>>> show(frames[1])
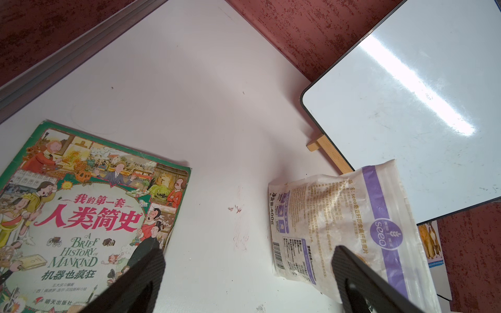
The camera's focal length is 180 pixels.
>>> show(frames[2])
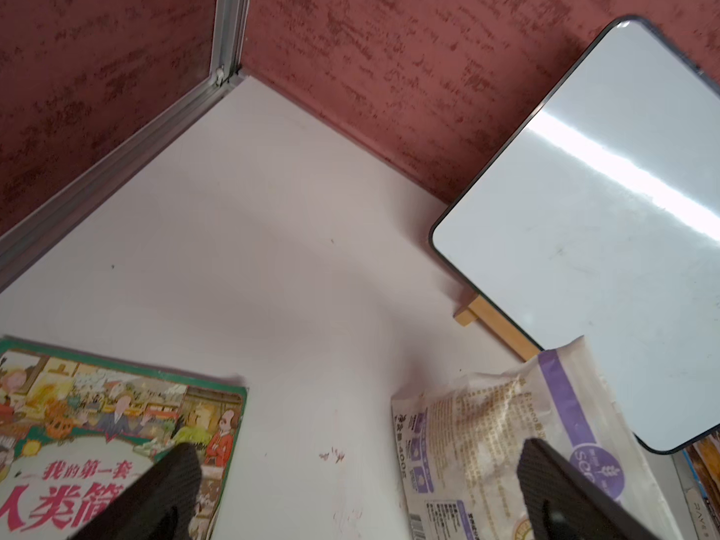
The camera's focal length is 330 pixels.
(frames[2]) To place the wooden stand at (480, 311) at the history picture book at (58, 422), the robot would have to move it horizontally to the left in the image.
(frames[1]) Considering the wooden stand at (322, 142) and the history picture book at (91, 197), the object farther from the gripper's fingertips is the wooden stand.
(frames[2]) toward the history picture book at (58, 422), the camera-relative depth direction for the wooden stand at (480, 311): closer
